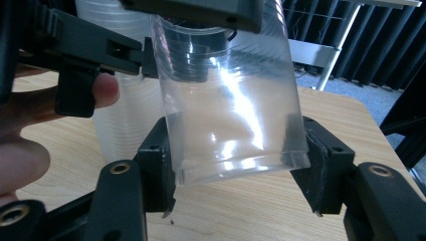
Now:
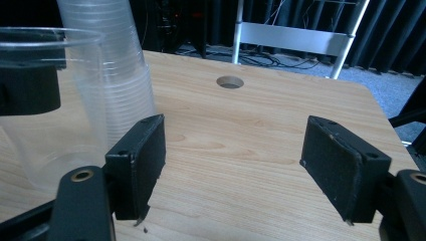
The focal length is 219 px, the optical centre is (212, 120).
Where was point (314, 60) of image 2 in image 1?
[302, 70]
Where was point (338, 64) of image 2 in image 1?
[324, 75]
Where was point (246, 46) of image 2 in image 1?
[236, 53]
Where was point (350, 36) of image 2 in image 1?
[336, 49]
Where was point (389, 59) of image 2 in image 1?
[370, 73]
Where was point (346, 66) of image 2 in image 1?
[331, 77]
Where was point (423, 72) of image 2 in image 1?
[401, 87]
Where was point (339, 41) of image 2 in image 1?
[326, 53]
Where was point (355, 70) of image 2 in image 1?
[339, 82]
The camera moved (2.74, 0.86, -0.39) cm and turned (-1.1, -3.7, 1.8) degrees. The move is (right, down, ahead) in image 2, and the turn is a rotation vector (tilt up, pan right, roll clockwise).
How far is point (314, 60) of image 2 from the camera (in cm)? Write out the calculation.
Match in image 1: (302, 70)
Lens distortion: small
Corrected for the turn = (302, 70) rotated by (1.1, 3.7, -1.8) degrees = (318, 61)
Parallax in x = 318 - 314 = 4 px, too small to triangulate
Depth by eye ≈ 200.2 cm
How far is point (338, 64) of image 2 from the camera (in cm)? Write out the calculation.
Match in image 1: (324, 75)
Lens distortion: small
Corrected for the turn = (324, 75) rotated by (1.1, 3.7, -1.8) degrees = (341, 65)
Parallax in x = 341 - 338 = 3 px, too small to triangulate
Depth by eye ≈ 149.7 cm
